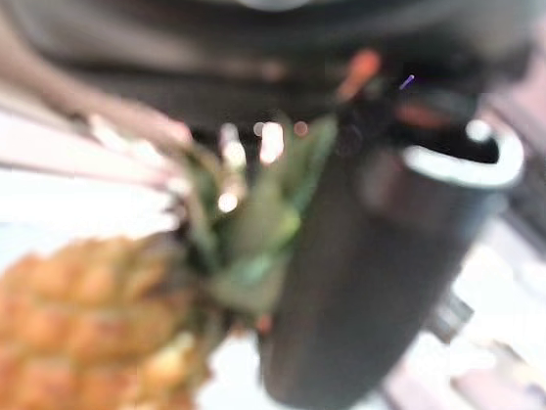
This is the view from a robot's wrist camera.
**Question:** I want the depth gap: how far behind the point at column 323, row 82 is the point at column 5, row 330?
**Answer:** Around 0.030 m, I think.

**Question:** What is the depth value of the point at column 109, row 93?
**Answer:** 0.064 m, roughly.

**Question:** i need the depth for the point at column 184, row 240
**Answer:** It's about 0.103 m away.

**Question:** From the camera's point of view, is the point at column 380, row 308 or the point at column 143, row 358 farther away?
**Answer:** The point at column 143, row 358, by depth.

**Question:** Give the 3D distance separating the point at column 184, row 240 and the point at column 109, row 93.
**Answer:** 0.053 m or so.

**Question:** How far does the point at column 262, row 84 lie from the point of view of this shot?
**Answer:** I'd say 0.057 m.

**Question:** How far apart are the point at column 323, row 82 and the point at column 262, row 84 in real space, point to point?
**Answer:** About 0.011 m.

